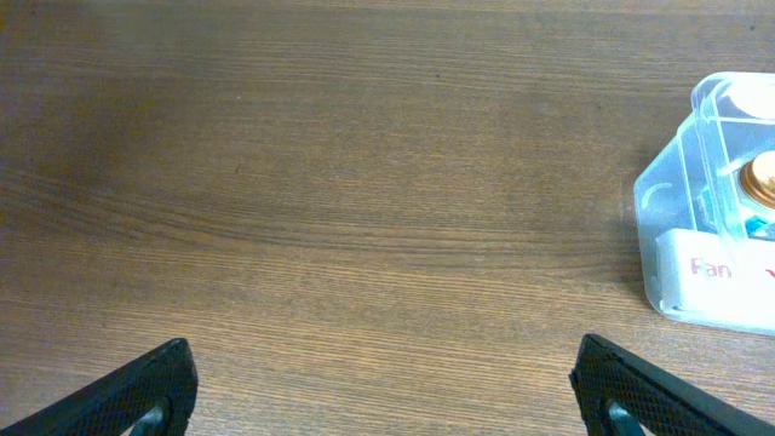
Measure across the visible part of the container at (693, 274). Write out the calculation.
Real size: about 15.6 cm
Opposite edges: (704, 79), (704, 323)
Size in the image = 323 - 79 = 244 px
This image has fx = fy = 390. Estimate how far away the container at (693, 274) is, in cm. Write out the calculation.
Depth = focal length * real size / size in the image = 390 * 15.6 / 244 = 24.9 cm
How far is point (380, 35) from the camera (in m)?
0.41
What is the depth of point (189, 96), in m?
0.39
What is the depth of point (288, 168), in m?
0.34
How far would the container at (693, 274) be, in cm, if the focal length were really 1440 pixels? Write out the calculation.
Depth = focal length * real size / size in the image = 1440 * 15.6 / 244 = 92.1 cm
